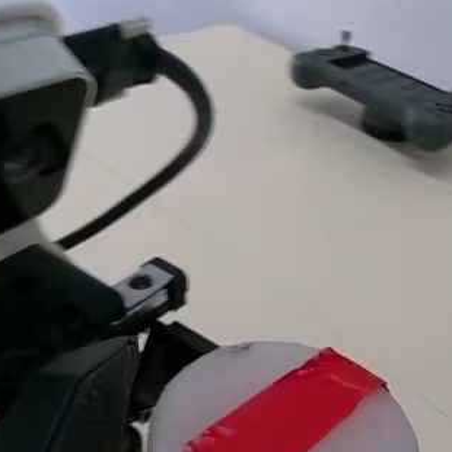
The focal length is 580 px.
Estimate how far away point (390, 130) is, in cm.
60.1
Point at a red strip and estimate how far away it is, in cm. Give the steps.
Pixel: (263, 438)
Edges: (261, 390), (311, 448)
Apparent size = sqrt((311 - 261)**2 + (448 - 390)**2) = 77 px
Physical size ~ 1.3 cm
Distance from the camera = focal length * physical size / apparent size = 580 * 1.3 / 77 = 9.8 cm
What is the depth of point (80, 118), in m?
0.111
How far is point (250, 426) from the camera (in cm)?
9.2
